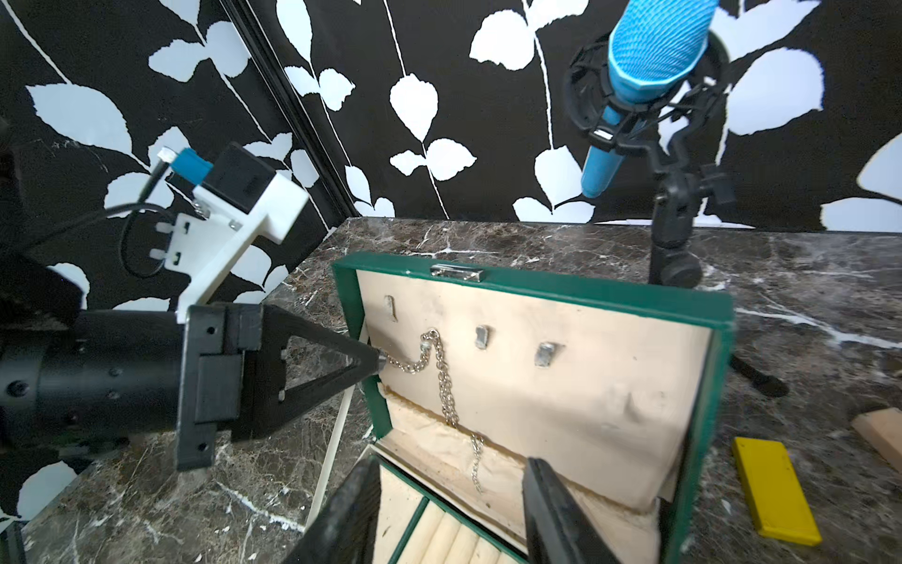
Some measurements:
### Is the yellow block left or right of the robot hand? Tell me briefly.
Right, I think.

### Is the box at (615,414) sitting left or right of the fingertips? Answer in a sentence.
I'd say right.

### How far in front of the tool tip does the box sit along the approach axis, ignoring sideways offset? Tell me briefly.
Around 5.4 cm to go.

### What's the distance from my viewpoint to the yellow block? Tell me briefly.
Approximately 21.3 cm.

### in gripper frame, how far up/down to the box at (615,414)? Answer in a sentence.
Move 3.5 cm down.

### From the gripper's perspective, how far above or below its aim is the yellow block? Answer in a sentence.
Jog 13.2 cm down.

